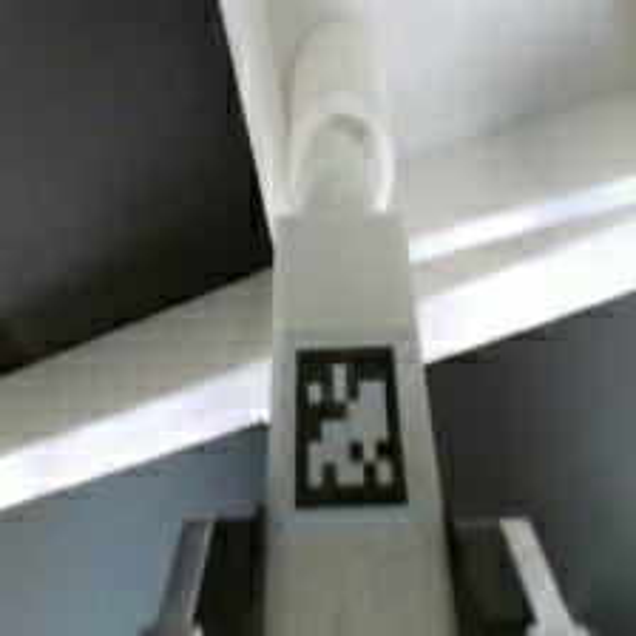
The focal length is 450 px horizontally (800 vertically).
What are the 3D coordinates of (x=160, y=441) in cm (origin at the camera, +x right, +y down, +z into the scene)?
(-7.0, 3.1, 19.3)

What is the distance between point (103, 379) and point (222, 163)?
0.080 meters

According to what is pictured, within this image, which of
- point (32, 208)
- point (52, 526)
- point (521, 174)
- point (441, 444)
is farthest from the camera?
point (52, 526)

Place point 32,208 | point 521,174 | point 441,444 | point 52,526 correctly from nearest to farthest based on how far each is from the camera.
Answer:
point 521,174
point 32,208
point 441,444
point 52,526

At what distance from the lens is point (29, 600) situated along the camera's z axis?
0.322 meters

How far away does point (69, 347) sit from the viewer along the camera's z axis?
0.213 meters

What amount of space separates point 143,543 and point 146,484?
41 mm

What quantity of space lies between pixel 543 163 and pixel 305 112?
0.083m

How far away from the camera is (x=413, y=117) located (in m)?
0.161

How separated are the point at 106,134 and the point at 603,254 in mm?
177

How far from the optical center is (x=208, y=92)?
16.0cm

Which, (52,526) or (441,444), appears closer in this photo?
(441,444)

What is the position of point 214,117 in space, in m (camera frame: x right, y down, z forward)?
(-0.040, -0.040, 0.164)

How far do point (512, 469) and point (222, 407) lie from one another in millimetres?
168

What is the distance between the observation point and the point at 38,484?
0.671ft

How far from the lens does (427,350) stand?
0.557 ft

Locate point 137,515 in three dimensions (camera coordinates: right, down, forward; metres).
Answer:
(-0.114, 0.070, 0.276)

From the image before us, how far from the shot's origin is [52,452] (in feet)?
0.641

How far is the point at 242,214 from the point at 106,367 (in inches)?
2.97

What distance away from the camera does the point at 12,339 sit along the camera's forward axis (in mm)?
211

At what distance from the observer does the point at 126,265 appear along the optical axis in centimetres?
19.3

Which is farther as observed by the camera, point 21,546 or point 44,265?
point 21,546

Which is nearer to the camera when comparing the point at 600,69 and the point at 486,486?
the point at 600,69
